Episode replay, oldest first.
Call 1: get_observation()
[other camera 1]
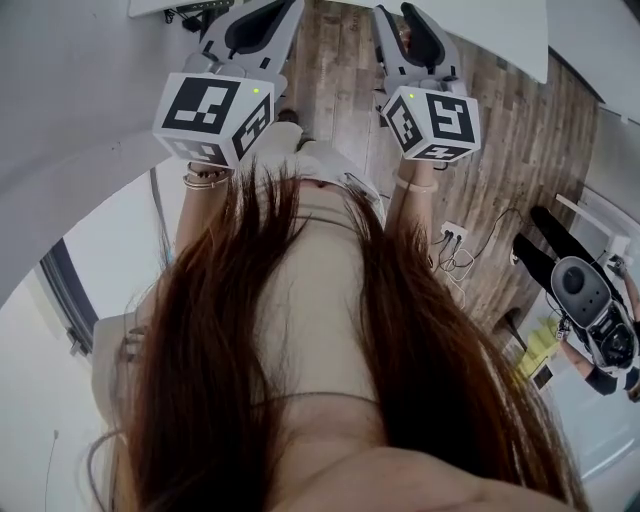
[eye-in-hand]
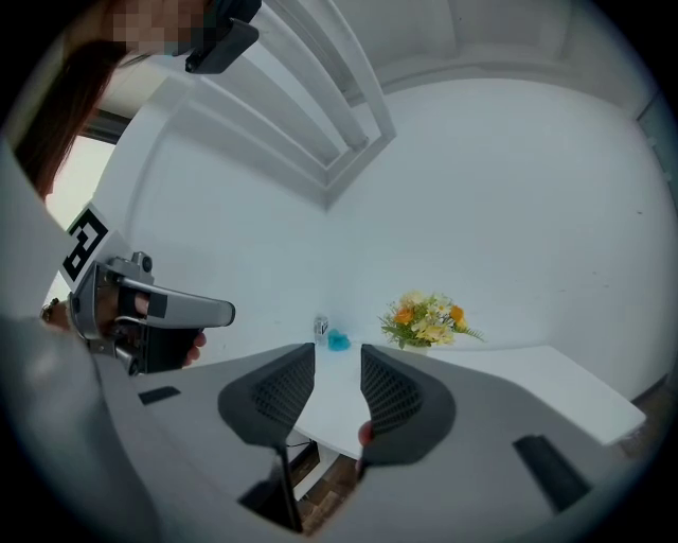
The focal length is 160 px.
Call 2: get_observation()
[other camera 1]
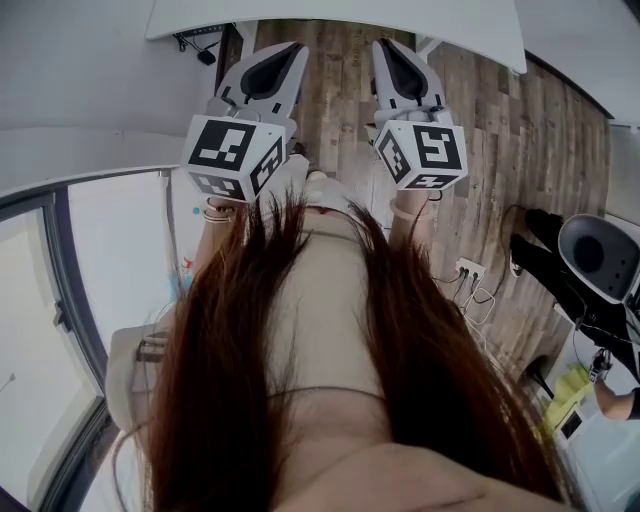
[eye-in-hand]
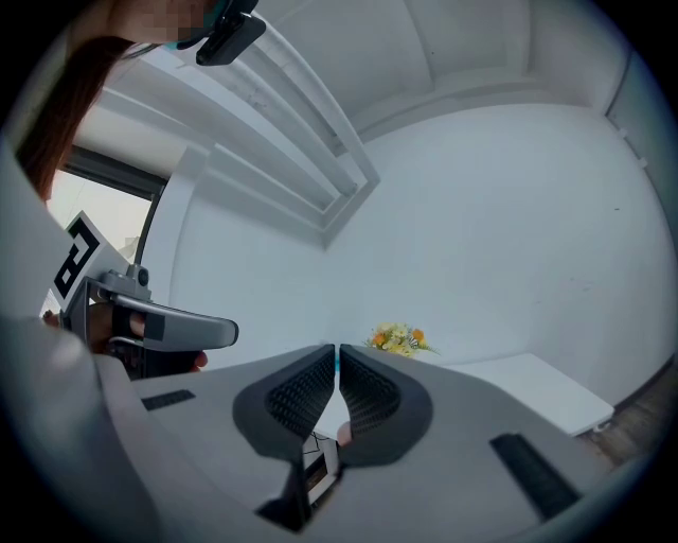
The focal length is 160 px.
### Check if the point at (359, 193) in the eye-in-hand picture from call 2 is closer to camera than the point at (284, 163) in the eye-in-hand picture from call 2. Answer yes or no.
No.

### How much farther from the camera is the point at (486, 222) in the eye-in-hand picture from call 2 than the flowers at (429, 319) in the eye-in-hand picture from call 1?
0.39 m.

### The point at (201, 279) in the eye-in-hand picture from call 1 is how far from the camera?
0.41 m.

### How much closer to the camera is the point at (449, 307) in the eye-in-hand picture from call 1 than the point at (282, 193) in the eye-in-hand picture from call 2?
0.72 m.

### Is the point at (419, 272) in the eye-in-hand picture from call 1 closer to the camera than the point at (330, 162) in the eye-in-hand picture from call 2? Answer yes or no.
Yes.

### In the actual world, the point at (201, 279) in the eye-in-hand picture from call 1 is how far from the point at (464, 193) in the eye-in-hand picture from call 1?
1.13 m.

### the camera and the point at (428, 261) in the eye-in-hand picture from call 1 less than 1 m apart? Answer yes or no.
Yes.

